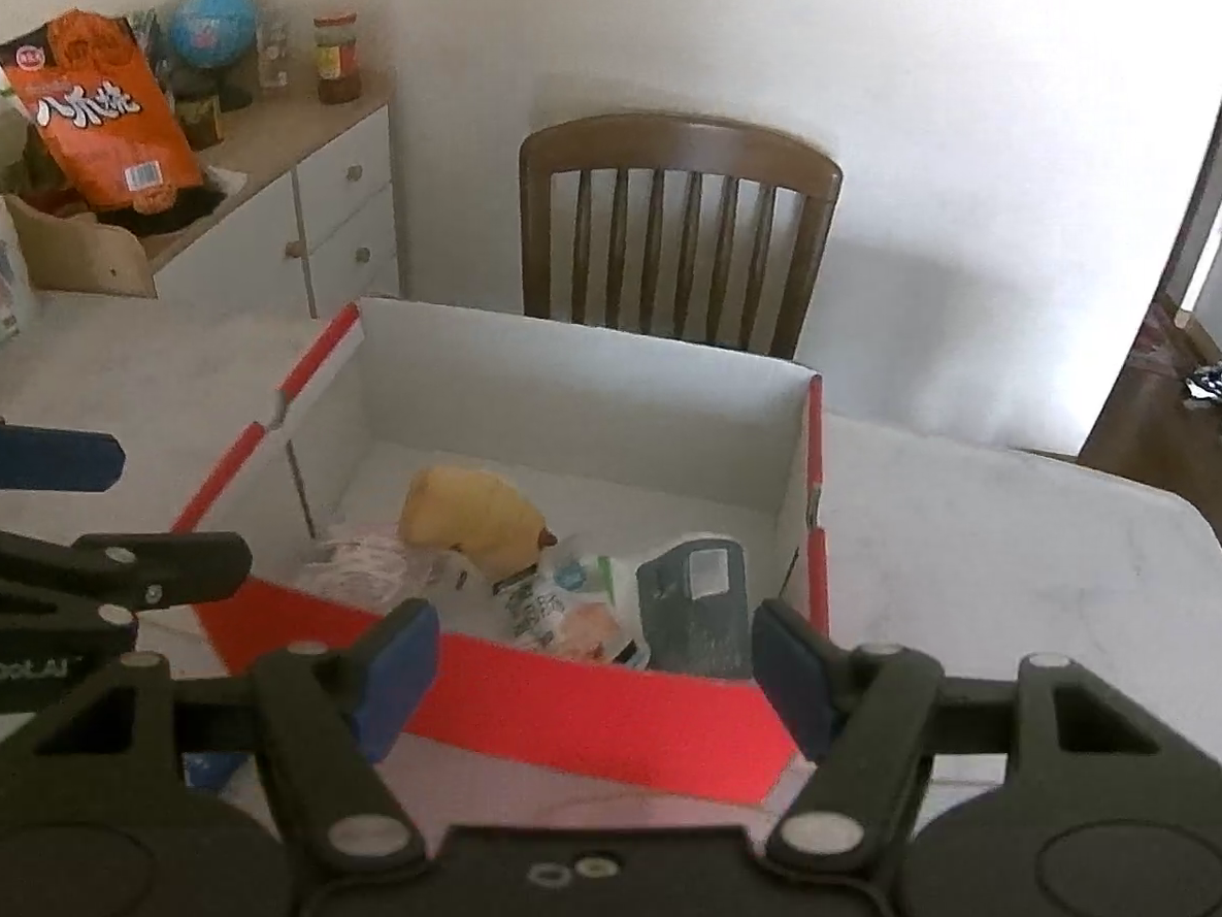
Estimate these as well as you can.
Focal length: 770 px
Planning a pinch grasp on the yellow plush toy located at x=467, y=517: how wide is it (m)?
0.045 meters.
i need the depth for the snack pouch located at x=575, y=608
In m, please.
0.379 meters.
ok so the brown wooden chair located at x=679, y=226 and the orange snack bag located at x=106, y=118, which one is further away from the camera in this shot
The brown wooden chair.
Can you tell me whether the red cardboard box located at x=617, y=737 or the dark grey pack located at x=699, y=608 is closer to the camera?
The red cardboard box.
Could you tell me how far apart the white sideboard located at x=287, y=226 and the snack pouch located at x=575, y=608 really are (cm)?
71.7 centimeters.
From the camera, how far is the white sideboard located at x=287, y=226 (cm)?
88.1 centimeters.
